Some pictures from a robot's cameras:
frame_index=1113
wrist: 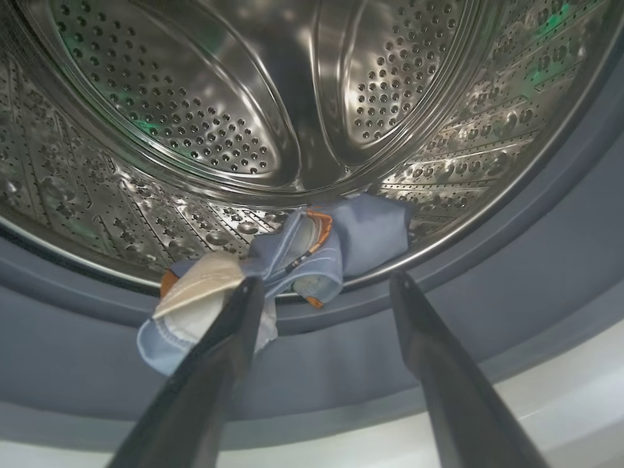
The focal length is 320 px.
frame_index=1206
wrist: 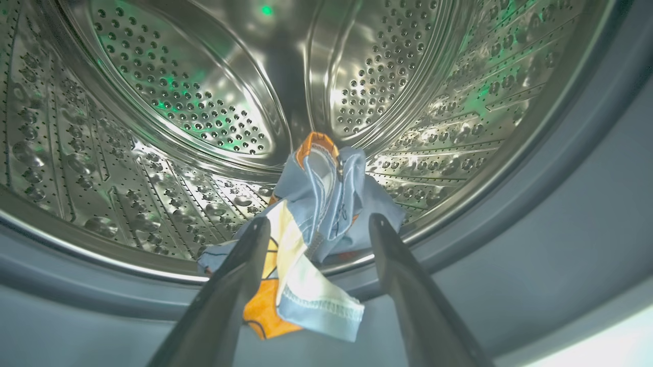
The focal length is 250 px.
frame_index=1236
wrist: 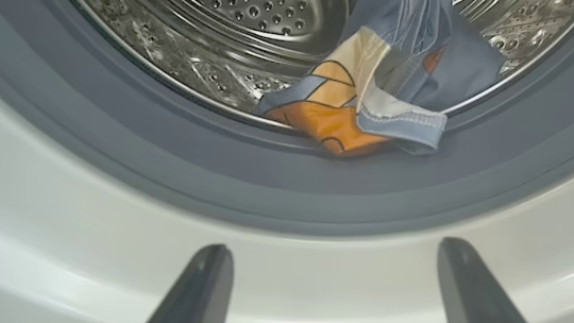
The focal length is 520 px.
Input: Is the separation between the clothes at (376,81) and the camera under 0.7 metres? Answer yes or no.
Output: Yes.
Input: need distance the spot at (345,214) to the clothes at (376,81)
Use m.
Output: Around 0.079 metres, point to point.
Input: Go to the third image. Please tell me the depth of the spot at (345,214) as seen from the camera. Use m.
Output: It's 0.246 metres away.
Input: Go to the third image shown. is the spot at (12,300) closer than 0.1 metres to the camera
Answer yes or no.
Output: No.
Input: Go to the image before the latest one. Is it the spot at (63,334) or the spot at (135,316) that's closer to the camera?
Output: The spot at (63,334).
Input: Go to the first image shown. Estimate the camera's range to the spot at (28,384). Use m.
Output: That's 0.124 metres.
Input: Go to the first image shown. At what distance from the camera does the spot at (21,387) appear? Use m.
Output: That's 0.122 metres.
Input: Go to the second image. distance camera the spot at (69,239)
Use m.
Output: The camera is 0.141 metres from the spot at (69,239).
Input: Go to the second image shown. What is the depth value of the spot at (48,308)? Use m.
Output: About 0.116 metres.
